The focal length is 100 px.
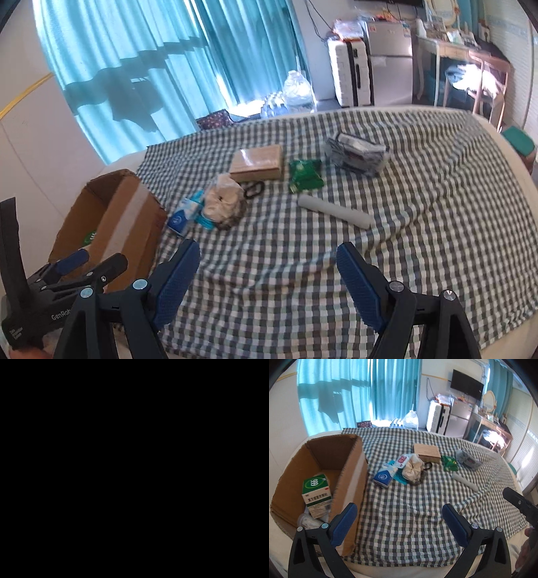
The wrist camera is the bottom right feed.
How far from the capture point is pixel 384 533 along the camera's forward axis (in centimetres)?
22.0

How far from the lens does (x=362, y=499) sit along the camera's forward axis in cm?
28.3

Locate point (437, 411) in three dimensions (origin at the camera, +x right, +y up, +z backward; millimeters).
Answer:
(593, 992, -1350)

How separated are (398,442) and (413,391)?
1.762 metres

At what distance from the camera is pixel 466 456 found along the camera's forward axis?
365 millimetres

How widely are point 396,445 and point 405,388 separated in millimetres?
1789

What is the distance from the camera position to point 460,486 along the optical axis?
0.323 metres

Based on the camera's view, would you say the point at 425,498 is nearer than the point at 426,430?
Yes

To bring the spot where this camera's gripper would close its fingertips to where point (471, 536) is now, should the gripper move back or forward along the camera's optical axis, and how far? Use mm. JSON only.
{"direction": "back", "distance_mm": 79}

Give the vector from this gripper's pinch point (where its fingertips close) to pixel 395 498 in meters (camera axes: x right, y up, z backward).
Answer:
(-0.012, -0.034, -0.160)

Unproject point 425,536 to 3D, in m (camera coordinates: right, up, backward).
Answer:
(0.067, -0.162, -0.227)

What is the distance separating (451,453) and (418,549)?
15.84 inches

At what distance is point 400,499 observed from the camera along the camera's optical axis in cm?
29.0

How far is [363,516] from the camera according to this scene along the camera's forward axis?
248 mm

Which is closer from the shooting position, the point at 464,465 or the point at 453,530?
the point at 453,530

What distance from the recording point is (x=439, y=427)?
5.118ft

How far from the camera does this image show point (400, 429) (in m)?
0.476

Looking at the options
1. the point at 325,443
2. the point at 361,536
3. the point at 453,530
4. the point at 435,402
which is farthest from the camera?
the point at 435,402

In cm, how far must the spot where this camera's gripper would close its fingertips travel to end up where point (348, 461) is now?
12.2

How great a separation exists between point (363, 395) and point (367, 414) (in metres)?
0.425

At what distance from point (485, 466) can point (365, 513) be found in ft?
1.890

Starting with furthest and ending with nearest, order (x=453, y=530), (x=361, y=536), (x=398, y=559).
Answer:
(x=361, y=536) > (x=398, y=559) > (x=453, y=530)

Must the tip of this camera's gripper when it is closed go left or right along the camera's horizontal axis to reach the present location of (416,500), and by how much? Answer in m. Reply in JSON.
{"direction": "right", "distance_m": 0.049}

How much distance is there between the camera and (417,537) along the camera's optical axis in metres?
0.225

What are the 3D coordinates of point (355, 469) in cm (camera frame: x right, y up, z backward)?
(-9.6, 1.0, -21.2)

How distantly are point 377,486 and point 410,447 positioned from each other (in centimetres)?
22.0

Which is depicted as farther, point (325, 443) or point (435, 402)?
point (435, 402)
